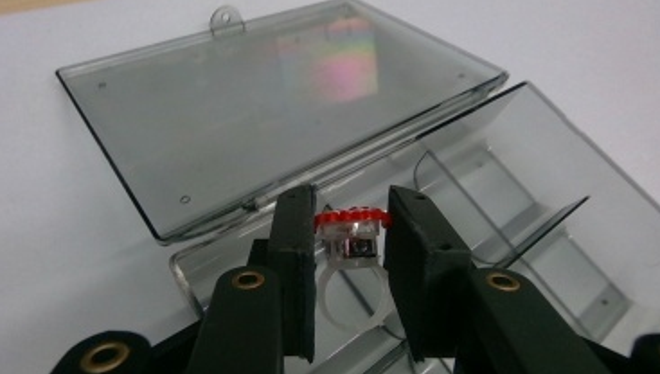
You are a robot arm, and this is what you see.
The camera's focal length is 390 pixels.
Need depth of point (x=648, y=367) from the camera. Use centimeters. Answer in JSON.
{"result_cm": 5.7}

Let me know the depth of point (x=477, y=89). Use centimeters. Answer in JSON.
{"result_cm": 19.1}

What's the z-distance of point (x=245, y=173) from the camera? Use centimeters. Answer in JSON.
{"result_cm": 14.7}

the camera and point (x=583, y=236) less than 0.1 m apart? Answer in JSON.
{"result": false}

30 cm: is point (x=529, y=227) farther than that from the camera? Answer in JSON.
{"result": false}

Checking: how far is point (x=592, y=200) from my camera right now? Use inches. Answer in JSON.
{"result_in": 7.5}

